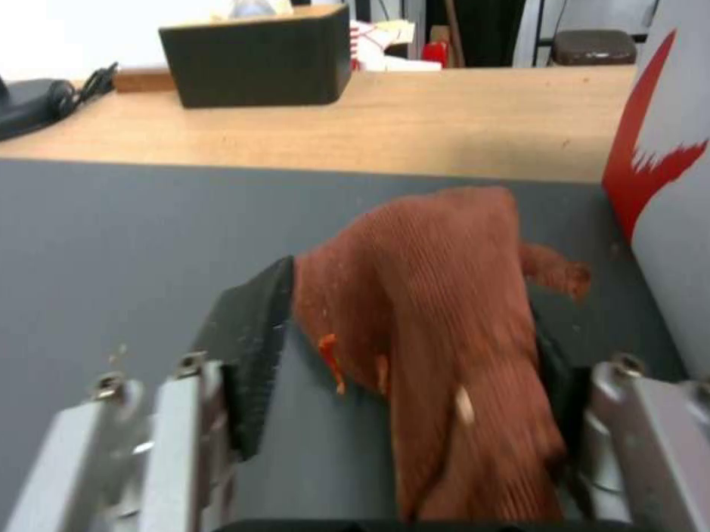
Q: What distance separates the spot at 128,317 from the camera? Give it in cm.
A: 24.9 centimeters.
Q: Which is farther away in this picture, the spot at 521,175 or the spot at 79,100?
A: The spot at 79,100.
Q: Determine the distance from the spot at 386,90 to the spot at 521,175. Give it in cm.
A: 23.7 centimeters.
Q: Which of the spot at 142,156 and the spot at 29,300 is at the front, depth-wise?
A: The spot at 29,300.
